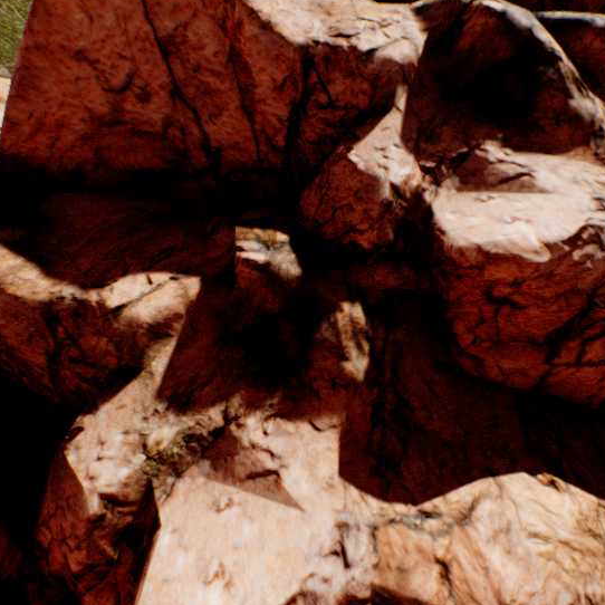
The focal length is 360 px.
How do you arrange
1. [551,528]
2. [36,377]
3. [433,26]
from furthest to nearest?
[433,26], [36,377], [551,528]

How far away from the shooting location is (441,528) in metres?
10.9

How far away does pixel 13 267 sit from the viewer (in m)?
15.1

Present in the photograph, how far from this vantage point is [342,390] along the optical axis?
13.9m

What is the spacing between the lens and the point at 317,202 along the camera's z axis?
16.4 metres

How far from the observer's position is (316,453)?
13.0m

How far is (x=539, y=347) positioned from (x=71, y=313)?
1907cm

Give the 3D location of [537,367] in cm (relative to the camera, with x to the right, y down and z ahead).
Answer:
(954, 265, 1413)

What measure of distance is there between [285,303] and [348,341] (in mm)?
2988

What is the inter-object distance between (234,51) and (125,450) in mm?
17780

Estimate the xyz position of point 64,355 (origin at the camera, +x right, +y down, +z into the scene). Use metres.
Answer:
(-10.06, 2.25, 15.45)

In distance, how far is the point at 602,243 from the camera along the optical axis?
1260cm

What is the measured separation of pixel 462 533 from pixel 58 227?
65.7 ft

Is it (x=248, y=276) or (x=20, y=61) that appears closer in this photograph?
(x=248, y=276)

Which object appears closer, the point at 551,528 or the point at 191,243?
the point at 551,528

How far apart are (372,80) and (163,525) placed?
19.8 metres

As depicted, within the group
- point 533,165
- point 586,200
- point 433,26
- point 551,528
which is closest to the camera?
point 551,528

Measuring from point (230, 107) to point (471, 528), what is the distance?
2042cm

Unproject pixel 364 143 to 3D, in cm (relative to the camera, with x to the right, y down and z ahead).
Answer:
(276, -701, 1574)

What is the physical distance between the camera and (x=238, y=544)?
37.3 ft

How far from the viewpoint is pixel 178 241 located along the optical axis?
17.0 meters

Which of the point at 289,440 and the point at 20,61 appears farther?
the point at 20,61

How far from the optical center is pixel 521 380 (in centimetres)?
1460
